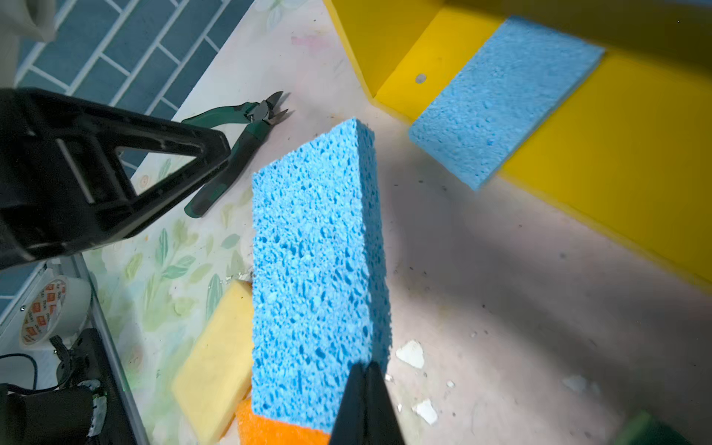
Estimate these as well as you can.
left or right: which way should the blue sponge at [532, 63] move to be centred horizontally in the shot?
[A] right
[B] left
B
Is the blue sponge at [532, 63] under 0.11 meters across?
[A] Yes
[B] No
A
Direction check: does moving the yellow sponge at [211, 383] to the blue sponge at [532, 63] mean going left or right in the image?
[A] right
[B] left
A
